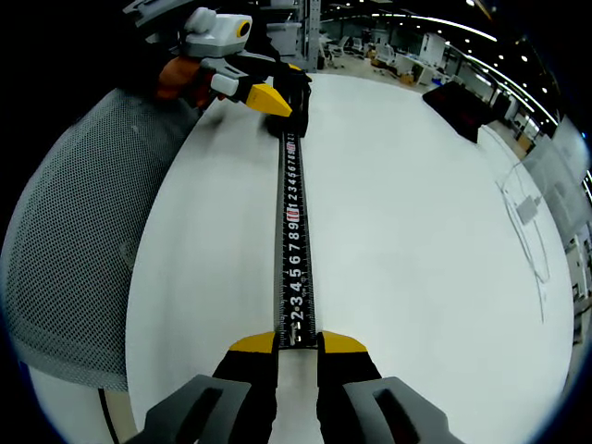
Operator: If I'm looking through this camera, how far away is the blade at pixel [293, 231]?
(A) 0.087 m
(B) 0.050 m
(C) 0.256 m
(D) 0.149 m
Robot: D
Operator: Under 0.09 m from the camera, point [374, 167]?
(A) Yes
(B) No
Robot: B
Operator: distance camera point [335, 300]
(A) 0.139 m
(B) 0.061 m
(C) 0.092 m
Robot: A
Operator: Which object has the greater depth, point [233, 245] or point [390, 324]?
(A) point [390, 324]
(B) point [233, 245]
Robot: B
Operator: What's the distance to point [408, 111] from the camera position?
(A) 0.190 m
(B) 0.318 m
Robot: B
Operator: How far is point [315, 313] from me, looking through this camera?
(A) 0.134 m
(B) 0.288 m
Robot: A
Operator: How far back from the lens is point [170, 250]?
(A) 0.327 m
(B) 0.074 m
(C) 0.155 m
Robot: C
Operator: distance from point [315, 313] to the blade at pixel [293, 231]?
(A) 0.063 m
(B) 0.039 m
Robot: A
